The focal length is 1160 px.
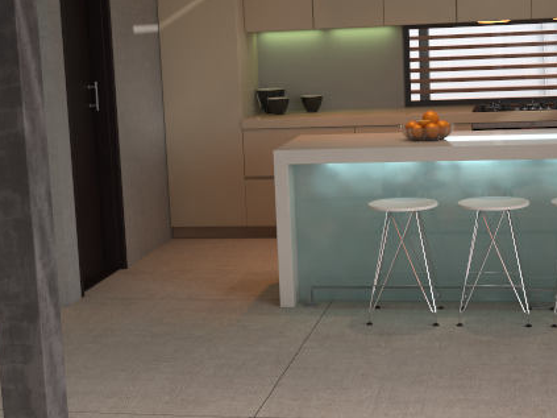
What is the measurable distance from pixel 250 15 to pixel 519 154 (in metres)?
3.12

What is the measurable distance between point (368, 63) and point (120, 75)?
2111 millimetres

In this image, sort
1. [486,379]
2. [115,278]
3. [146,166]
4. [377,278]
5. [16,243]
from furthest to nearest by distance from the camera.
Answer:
[146,166], [115,278], [377,278], [486,379], [16,243]

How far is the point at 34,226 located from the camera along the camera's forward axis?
9.24 feet

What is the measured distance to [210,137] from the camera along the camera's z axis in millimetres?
8696

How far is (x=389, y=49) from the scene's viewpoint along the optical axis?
8.92 m

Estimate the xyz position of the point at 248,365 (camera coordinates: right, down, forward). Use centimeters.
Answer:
(-14, 75, 555)

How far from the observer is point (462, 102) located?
899 centimetres

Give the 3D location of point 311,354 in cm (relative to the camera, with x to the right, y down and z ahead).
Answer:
(16, 71, 570)

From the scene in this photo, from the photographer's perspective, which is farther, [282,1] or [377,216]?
[282,1]

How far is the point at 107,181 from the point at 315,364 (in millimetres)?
2764

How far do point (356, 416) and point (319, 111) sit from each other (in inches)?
178

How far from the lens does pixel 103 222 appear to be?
783 centimetres

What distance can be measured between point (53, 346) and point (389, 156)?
12.2 feet

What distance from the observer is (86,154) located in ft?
24.8

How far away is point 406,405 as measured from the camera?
16.1 ft

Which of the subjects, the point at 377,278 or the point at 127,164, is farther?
the point at 127,164

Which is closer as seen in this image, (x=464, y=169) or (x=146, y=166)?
(x=464, y=169)

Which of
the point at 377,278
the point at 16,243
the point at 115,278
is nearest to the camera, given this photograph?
the point at 16,243

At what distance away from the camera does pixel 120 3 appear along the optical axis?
25.7 feet

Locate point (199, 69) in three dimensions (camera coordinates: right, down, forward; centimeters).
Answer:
(-59, -104, 862)

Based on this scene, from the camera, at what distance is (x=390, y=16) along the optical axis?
334 inches

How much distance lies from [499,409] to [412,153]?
192 centimetres
